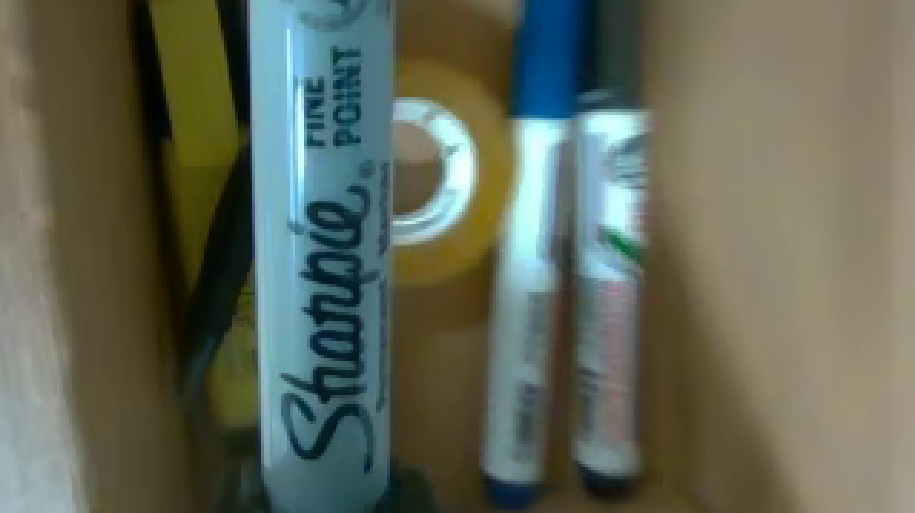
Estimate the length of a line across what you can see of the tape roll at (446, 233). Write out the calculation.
Physical size: about 5.0 cm
Edges: (453, 70), (453, 276)
Size in pixels = 276 - 70 = 206 px
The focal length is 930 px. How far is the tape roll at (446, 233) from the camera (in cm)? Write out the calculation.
Distance from the camera = focal length * physical size / size in pixels = 930 * 5.0 / 206 = 22.6 cm
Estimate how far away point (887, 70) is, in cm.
14.8
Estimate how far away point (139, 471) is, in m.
0.178
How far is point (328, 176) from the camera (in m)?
0.071
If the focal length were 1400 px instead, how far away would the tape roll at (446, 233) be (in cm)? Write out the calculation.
Distance from the camera = focal length * physical size / size in pixels = 1400 * 5.0 / 206 = 34.0 cm
